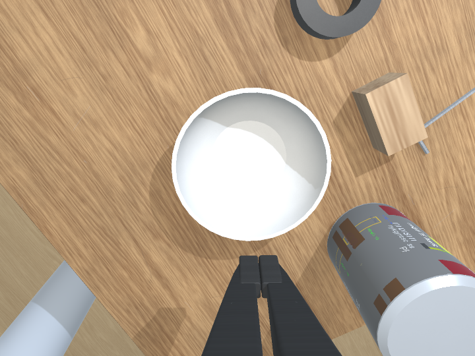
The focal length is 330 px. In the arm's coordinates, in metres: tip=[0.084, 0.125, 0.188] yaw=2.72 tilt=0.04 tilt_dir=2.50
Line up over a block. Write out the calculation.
Block: pixel (390, 113)
Spot straight below the gripper: (247, 200)
Gap right in the image ≈ 0.101 m
Gap up in the image ≈ 0.071 m
Image right, in the arm's axes = (cos(yaw), sin(yaw)) = (cos(2.72), sin(2.72)) = (-0.912, 0.409)
Image up, in the arm's axes = (-sin(yaw), cos(yaw)) = (-0.409, -0.912)
Move = gap right × image right + gap up × image up = 0.101 × (-0.912, 0.409) + 0.071 × (-0.409, -0.912) = (-0.121, -0.023) m
New position = tip + move = (0.084, 0.125) + (-0.121, -0.023) = (-0.037, 0.102) m
Distance to move = √((-0.121)² + (-0.023)²) = 0.123 m
Lined up before the move (within 0.02 m)? 0.123 ≥ 0.02, so no
